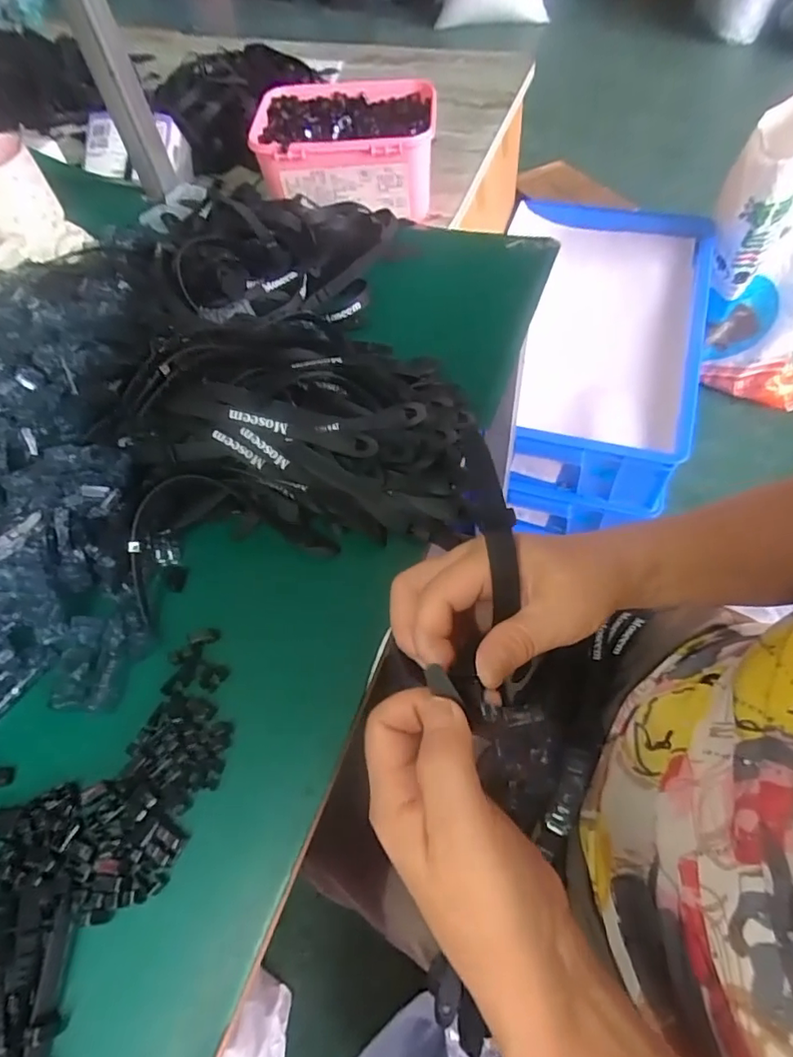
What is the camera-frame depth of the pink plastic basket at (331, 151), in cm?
70.6
